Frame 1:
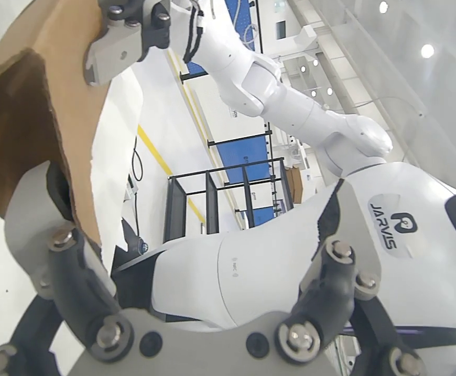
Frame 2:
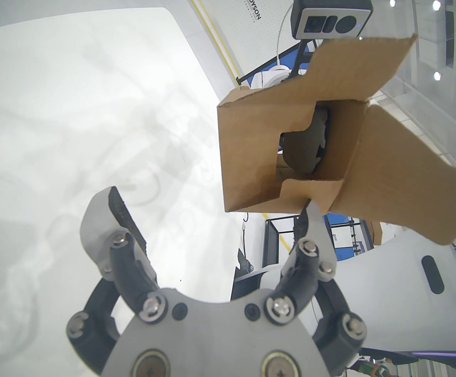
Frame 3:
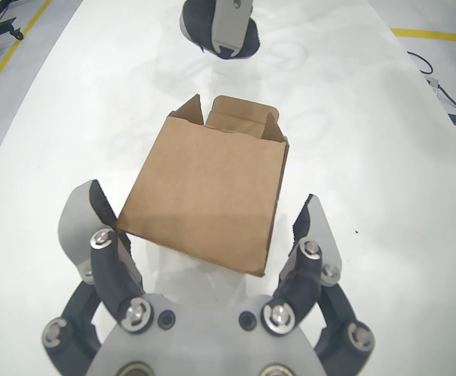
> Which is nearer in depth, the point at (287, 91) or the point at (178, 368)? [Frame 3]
point at (178, 368)
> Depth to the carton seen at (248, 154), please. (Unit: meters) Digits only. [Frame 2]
0.11
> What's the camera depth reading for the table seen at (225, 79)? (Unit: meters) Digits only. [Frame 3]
0.25
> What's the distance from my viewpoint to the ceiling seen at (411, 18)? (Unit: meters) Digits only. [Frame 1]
3.57
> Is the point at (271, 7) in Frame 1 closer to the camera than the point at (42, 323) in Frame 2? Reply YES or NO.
NO.
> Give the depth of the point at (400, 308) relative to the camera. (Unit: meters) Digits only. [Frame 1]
0.36
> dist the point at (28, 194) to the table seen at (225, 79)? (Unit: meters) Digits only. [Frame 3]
0.28
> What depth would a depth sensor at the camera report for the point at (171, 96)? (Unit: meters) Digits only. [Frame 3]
0.24
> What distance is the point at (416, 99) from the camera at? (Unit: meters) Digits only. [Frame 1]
3.92
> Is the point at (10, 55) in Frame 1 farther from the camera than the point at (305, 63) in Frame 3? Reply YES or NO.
NO.
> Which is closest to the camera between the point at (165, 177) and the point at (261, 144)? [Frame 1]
point at (165, 177)
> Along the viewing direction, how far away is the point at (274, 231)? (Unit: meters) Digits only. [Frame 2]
2.35
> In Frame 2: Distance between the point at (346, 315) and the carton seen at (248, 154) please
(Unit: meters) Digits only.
0.09
